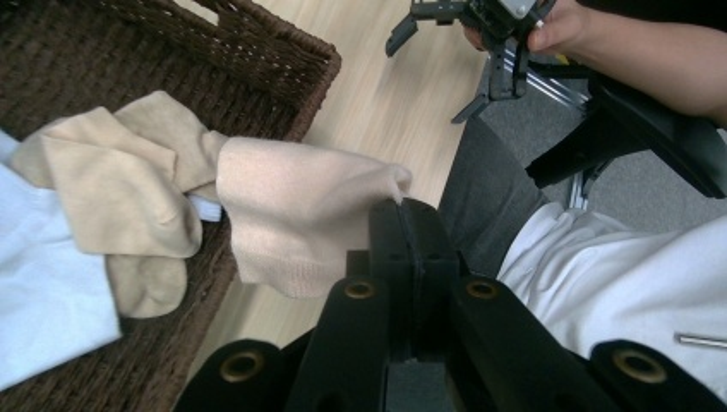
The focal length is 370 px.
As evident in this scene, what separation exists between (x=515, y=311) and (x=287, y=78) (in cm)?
28.9

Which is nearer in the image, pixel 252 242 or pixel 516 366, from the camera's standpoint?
pixel 516 366

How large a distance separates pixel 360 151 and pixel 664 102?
372 millimetres

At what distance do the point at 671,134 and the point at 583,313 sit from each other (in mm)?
252

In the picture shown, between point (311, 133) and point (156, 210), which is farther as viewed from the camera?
point (311, 133)

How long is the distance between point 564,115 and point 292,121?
1365mm

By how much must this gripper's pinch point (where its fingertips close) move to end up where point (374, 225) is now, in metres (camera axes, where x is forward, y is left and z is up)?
(-0.017, 0.007, 0.002)

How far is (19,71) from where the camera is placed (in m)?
0.295

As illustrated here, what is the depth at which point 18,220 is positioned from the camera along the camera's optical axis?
0.861 feet

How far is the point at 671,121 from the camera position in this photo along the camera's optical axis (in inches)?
17.73

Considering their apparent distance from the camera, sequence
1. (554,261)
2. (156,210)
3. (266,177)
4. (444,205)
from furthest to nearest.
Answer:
(444,205), (554,261), (156,210), (266,177)

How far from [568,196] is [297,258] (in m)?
1.394

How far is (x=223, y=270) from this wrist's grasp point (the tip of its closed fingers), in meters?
0.152

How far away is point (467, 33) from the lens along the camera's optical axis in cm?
37.1

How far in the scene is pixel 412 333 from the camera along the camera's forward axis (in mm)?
83

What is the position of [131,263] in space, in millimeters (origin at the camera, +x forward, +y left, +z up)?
(291, 183, -45)

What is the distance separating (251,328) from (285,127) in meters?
0.187

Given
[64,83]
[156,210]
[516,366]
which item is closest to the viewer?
[516,366]

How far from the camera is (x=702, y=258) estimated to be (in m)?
0.368

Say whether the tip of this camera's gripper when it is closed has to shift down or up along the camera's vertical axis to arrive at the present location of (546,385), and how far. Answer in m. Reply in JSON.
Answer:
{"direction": "down", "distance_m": 0.017}

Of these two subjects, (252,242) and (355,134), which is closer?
(252,242)

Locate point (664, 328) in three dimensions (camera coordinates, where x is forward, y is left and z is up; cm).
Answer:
(35.0, -28.5, -11.6)

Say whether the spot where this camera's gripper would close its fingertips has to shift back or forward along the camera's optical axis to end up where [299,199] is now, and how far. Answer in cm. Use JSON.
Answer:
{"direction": "forward", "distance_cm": 2.8}

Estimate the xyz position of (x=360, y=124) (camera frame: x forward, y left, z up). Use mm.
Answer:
(397, 3, 87)

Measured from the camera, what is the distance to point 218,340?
1.037 ft

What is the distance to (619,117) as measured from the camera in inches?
18.04

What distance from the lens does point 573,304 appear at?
15.68 inches
